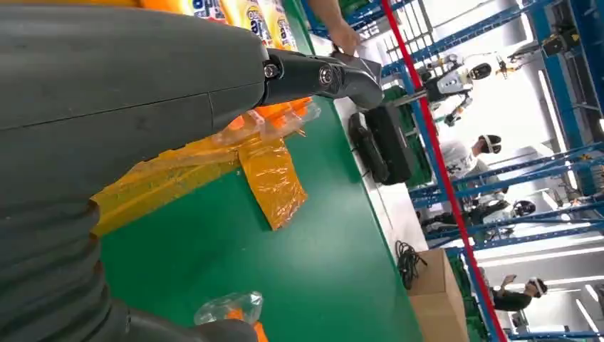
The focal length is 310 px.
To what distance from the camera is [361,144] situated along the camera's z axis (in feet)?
2.689

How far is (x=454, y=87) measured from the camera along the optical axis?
10.493ft

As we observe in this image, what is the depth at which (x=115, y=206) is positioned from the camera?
0.247 m

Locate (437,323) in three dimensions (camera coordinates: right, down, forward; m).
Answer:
(0.353, 0.408, 0.820)

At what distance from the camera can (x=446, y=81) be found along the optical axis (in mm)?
3206

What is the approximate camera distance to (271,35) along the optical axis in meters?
0.440

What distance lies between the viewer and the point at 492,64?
3.146 meters

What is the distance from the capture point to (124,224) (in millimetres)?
251

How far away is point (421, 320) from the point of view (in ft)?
2.730

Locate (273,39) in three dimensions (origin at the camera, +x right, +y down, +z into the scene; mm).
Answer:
(-50, -196, 449)

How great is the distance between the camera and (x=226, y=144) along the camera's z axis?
0.376m

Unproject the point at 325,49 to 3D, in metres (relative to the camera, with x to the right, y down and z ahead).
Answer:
(0.052, -0.361, 0.893)
